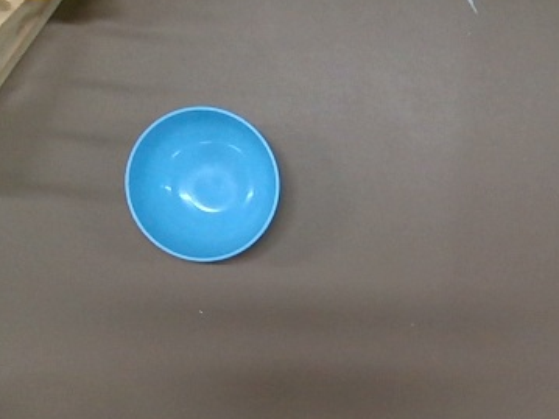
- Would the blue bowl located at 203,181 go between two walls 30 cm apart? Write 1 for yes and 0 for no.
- 1
